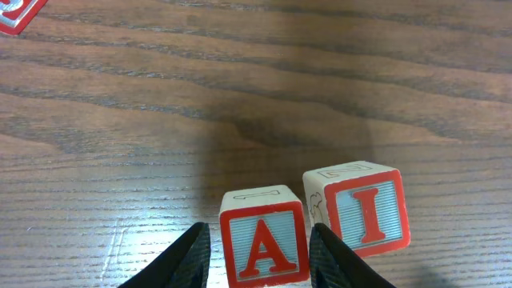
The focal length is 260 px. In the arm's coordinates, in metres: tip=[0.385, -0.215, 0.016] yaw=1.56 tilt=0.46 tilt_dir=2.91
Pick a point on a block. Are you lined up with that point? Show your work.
Block: at (262, 214)
Going straight down, the gripper lands at: (255, 235)
Error right in the image ≈ 0.002 m
Error up in the image ≈ 0.010 m
Image right, in the arm's axes = (cos(yaw), sin(yaw)) = (cos(1.56), sin(1.56)) = (0.011, 1.000)
Image up, in the arm's axes = (-sin(yaw), cos(yaw)) = (-1.000, 0.011)
Move = error right × image right + error up × image up = 0.002 × (0.011, 1.000) + 0.010 × (-1.000, 0.011) = (-0.010, 0.002) m
Goal = tip + move = (0.385, -0.215) + (-0.010, 0.002) = (0.375, -0.213) m
Length of the move = √((-0.010)² + 0.002²) = 0.010 m
Lined up (within 0.02 m)? 0.010 < 0.02, so yes
